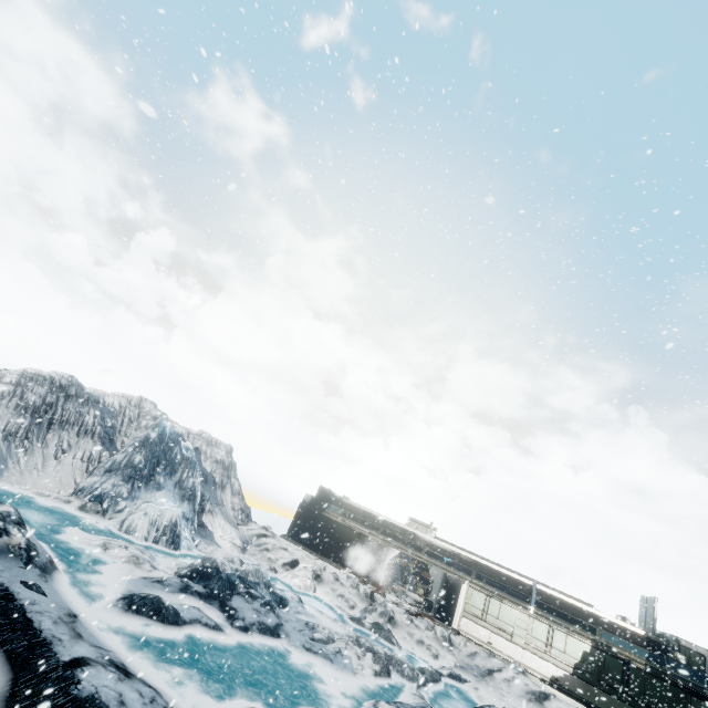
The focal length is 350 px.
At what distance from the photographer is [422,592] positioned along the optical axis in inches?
1200

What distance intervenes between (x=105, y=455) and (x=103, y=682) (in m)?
17.8

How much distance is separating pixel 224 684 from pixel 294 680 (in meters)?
2.73

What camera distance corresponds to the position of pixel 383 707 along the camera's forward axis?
10.8 metres

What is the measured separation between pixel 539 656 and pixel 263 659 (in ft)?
59.5

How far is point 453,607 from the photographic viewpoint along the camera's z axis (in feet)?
76.1

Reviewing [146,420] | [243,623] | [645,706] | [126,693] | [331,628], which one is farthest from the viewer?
[146,420]

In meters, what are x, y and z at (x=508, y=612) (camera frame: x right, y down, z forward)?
(9.59, 16.05, 22.00)

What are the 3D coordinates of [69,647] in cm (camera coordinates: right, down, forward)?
(-581, 599, 721)

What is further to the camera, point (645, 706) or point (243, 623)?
point (645, 706)

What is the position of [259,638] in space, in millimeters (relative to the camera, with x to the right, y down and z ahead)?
(-3225, 9713, 12070)

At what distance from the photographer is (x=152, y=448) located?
22031mm

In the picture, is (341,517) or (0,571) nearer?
(0,571)

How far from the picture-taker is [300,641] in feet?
42.7

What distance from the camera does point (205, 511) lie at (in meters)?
23.2

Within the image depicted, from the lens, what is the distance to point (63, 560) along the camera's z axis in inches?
458

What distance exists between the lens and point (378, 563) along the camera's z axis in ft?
84.5

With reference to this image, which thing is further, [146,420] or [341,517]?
[341,517]

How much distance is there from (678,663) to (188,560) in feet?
85.5

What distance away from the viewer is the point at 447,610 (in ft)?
76.2

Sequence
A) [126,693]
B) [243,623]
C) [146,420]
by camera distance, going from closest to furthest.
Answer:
1. [126,693]
2. [243,623]
3. [146,420]

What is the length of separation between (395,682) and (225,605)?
737 cm

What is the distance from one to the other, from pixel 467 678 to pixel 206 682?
48.4 ft
